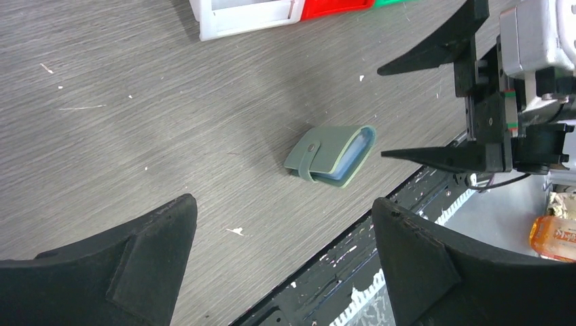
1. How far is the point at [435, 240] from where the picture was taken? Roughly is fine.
Approx. 0.09 m
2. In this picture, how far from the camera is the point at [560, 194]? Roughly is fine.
Approx. 0.79 m
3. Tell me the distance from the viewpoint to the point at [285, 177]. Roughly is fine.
Approx. 0.38 m
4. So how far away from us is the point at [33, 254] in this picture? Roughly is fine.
Approx. 0.26 m
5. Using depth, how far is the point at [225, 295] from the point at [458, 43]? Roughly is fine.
Approx. 0.36 m
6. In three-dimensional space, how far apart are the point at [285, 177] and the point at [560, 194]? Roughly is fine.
Approx. 0.85 m
